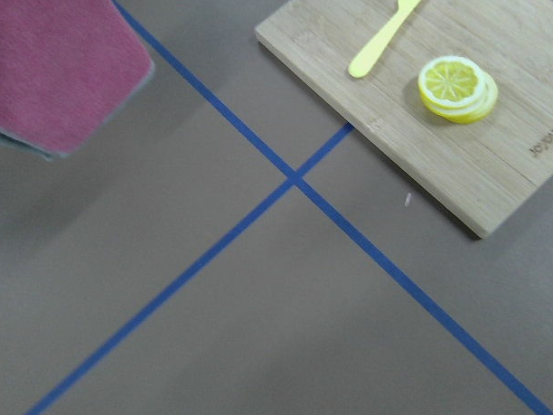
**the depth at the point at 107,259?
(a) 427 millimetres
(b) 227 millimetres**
(a) 427 millimetres

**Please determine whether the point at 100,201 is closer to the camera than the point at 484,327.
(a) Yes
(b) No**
(b) No

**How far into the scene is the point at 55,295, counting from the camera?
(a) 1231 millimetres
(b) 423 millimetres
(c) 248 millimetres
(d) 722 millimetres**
(b) 423 millimetres

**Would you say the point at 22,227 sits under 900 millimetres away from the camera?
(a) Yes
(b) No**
(a) Yes

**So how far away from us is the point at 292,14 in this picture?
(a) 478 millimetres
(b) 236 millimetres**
(a) 478 millimetres

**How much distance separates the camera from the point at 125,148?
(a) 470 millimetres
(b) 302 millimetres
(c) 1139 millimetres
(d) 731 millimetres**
(a) 470 millimetres

